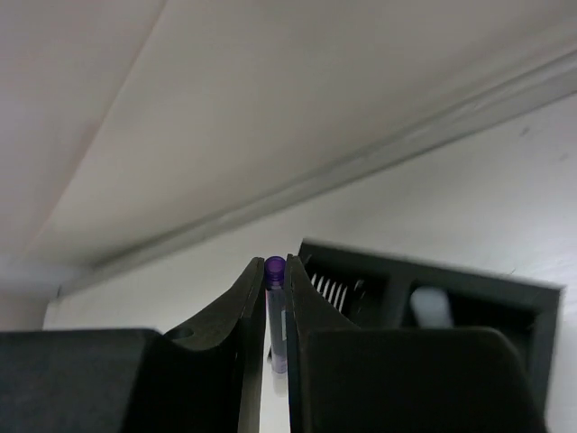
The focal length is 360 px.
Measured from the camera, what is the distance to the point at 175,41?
0.961 feet

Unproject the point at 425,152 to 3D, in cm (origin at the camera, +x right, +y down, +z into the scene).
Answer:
(16.1, -7.9, 42.0)

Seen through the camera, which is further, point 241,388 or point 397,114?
point 397,114

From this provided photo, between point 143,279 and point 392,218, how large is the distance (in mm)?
464

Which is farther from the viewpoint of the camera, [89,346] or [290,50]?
[290,50]

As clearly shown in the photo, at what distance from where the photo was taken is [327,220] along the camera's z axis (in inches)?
18.30

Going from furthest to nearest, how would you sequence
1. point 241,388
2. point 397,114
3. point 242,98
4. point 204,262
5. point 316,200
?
point 204,262 > point 316,200 > point 397,114 > point 242,98 > point 241,388

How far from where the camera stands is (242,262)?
1.723ft

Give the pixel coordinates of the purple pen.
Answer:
[277, 316]

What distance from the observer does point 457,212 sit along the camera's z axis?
37.6cm

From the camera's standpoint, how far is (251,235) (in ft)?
1.745

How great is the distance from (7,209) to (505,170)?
672 mm

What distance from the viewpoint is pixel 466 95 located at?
0.421 m

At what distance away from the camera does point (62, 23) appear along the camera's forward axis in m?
0.269

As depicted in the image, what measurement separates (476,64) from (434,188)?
0.442 ft

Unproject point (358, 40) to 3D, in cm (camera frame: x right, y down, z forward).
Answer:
(6.1, -16.1, 31.8)

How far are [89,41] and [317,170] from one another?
0.315m

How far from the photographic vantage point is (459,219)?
372mm
